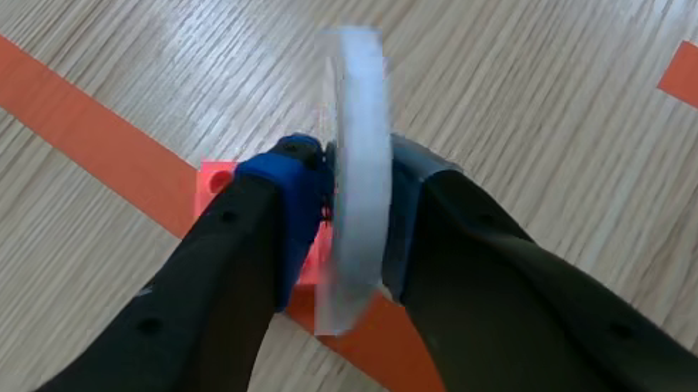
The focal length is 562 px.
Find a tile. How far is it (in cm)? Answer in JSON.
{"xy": [355, 170], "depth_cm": 11.8}
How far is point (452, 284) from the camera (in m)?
0.114
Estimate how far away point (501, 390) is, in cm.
9.9
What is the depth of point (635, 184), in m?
0.160
